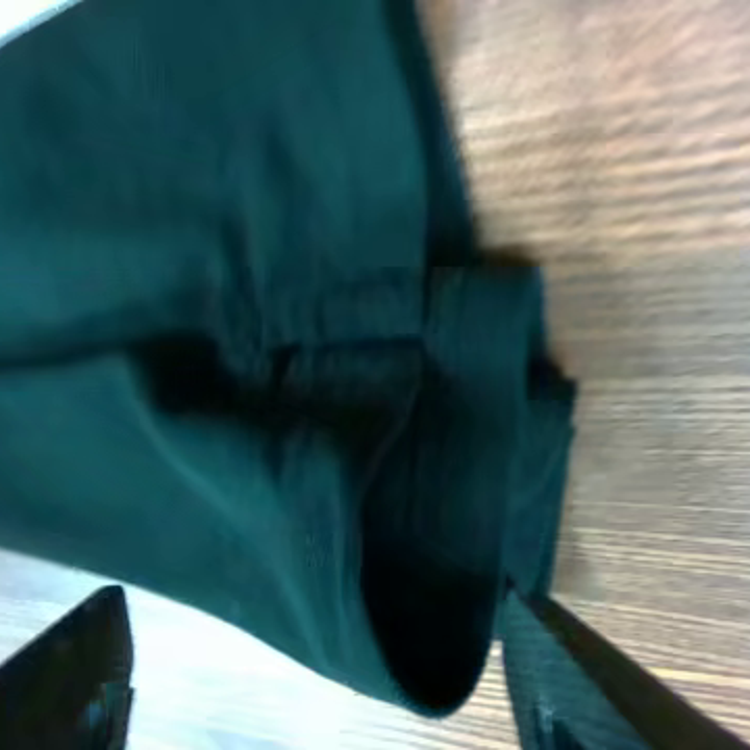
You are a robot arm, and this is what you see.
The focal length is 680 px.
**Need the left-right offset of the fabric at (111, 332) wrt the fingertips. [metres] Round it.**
Left: 0.06 metres

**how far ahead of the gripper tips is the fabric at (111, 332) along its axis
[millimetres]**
98 millimetres

